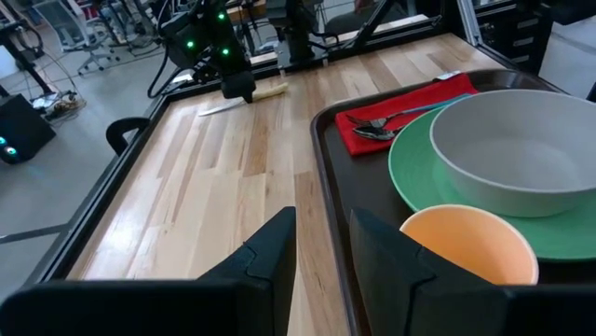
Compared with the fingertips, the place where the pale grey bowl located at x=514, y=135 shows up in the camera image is higher.
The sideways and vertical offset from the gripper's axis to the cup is 0.119 m right and 0.074 m down.
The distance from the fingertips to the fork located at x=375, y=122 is 0.407 m.
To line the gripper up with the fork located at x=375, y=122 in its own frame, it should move 0.111 m right and 0.039 m down.
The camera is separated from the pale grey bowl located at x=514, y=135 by 0.370 m.
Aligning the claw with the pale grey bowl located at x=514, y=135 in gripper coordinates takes 0.255 m right and 0.031 m down.
